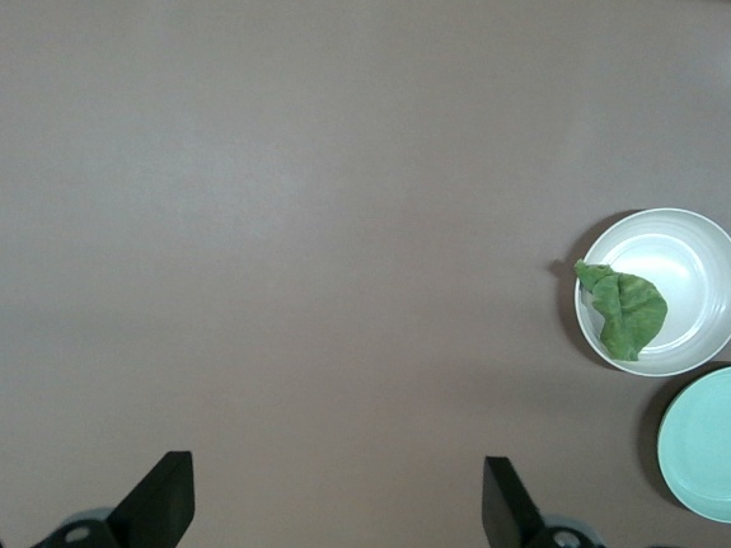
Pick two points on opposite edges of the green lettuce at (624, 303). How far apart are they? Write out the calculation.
Real size ≈ 7.2 cm
Opposite edges: (600, 313), (658, 291)
Apparent size = sqrt((658 - 600)^2 + (313 - 291)^2) = 62 px
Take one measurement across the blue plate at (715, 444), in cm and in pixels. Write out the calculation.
Real size ≈ 18.5 cm
Opposite edges: (715, 371), (715, 519)
Apparent size = 519 - 371 = 148 px
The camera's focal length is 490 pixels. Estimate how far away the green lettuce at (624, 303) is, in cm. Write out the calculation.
Depth = focal length * real size / apparent size = 490 * 7.2 / 62 = 56.9 cm
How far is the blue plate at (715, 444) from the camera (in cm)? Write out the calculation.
Depth = focal length * real size / apparent size = 490 * 18.5 / 148 = 61.2 cm
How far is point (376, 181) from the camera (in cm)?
58.9
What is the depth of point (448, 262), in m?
0.596
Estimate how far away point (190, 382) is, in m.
0.619
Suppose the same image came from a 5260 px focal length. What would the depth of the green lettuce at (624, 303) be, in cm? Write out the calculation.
Depth = focal length * real size / apparent size = 5260 * 7.2 / 62 = 610.8 cm
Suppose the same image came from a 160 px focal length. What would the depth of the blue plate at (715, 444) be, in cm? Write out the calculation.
Depth = focal length * real size / apparent size = 160 * 18.5 / 148 = 20.0 cm
